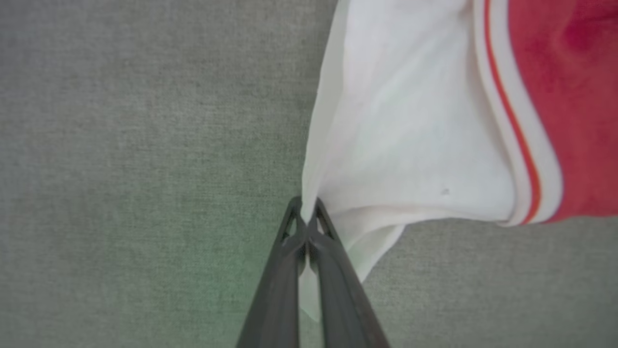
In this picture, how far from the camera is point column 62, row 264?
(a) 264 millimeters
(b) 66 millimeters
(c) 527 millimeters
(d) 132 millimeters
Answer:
(d) 132 millimeters
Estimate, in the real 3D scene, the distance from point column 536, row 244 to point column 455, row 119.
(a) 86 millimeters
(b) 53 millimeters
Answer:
(a) 86 millimeters
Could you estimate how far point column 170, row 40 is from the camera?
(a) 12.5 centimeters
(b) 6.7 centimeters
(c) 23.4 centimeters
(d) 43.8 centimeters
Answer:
(a) 12.5 centimeters
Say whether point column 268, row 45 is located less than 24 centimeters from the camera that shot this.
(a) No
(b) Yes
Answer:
(b) Yes
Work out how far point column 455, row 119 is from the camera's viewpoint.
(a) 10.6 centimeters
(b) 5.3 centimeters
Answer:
(a) 10.6 centimeters
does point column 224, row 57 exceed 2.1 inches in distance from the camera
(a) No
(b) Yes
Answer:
(b) Yes
